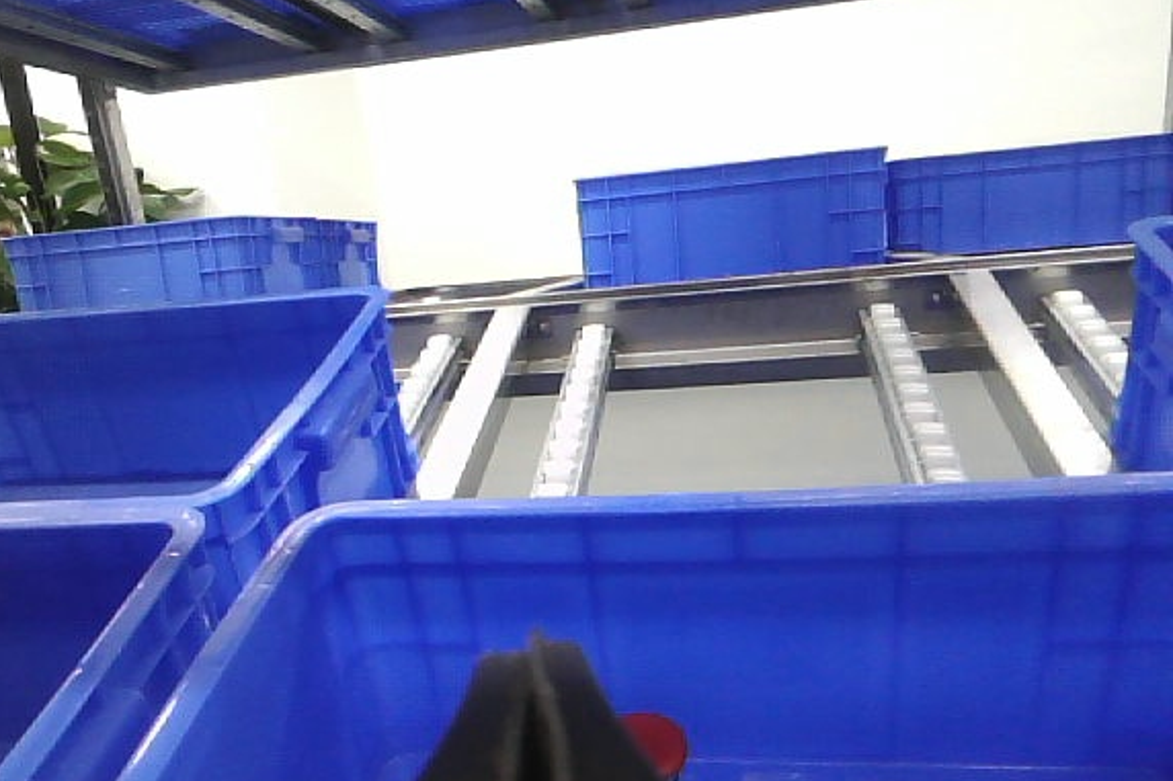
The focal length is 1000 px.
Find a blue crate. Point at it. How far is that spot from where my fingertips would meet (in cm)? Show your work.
Where the fingertips would meet: at (530, 723), depth ≈ 11.7 cm
Blue crate: at (788, 214), depth ≈ 134.9 cm
Ahead = object depth - fingertip depth = 134.9 - 11.7 = 123.2 cm
Right of the fingertips ≈ 35.2 cm
Down from the fingertips ≈ -34.8 cm
Straight-line distance = sqrt(ahead^2 + right^2 + down^2) = sqrt(123.2^2 + 35.2^2 + (-34.8)^2) = 132.8 cm
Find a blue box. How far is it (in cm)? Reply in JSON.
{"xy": [185, 261], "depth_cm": 154.9}
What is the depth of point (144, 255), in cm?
154.8
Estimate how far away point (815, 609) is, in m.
0.461
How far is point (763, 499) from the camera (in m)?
0.441
